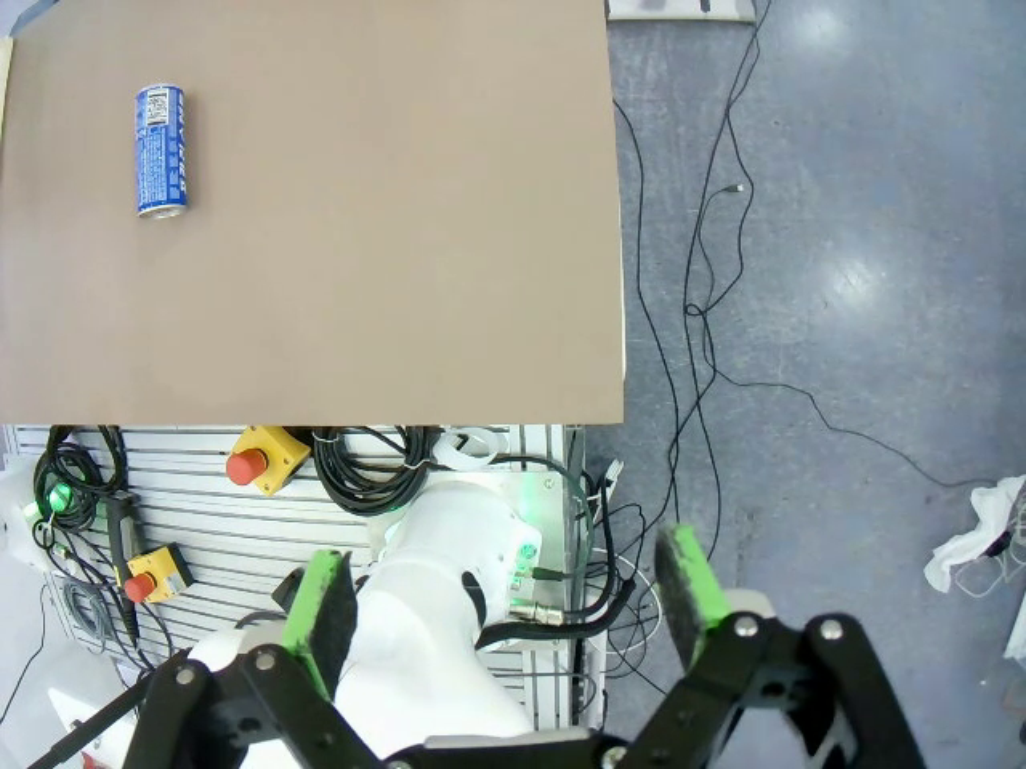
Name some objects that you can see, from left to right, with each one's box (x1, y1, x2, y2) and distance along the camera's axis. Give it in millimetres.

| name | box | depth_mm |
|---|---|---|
| blue can | [135, 83, 188, 218] | 438 |
| white cloth | [923, 476, 1026, 593] | 1198 |

